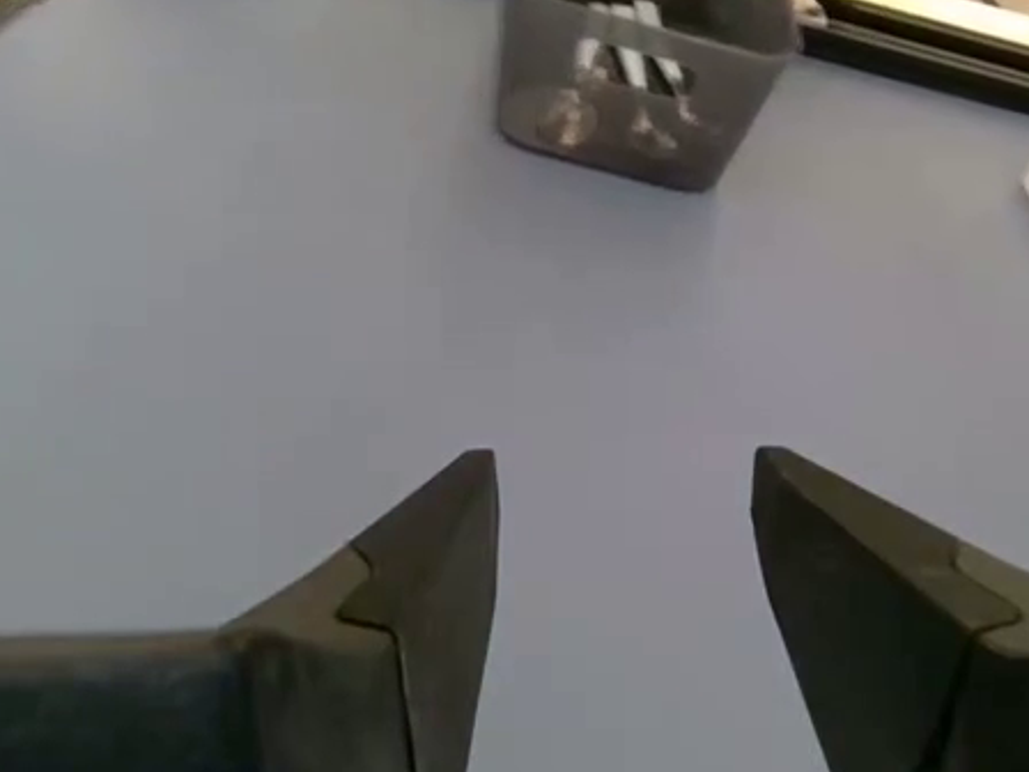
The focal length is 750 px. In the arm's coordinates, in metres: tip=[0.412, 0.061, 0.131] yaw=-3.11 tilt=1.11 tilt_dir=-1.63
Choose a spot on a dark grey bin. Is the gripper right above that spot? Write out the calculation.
Dark grey bin: pixel (655, 136)
Spot straight below the gripper: (495, 761)
Offset right in the picture ~ 0.056 m
Offset up in the picture ~ 0.266 m
Picture right, in the arm's axes = (cos(yaw), sin(yaw)) = (cos(-3.11), sin(-3.11)) = (-1.000, -0.032)
Picture up, in the arm's axes = (-sin(yaw), cos(yaw)) = (0.032, -1.000)
Move = offset right * picture right + offset up * picture up = 0.056 * (-1.000, -0.032) + 0.266 * (0.032, -1.000) = (-0.047, -0.268) m
Target = tip + move = (0.412, 0.061) + (-0.047, -0.268) = (0.365, -0.207) m
Distance to move = sqrt((-0.047)**2 + (-0.268)**2) = 0.272 m
Lined up (within 0.02 m)? 0.272 >= 0.02, so no
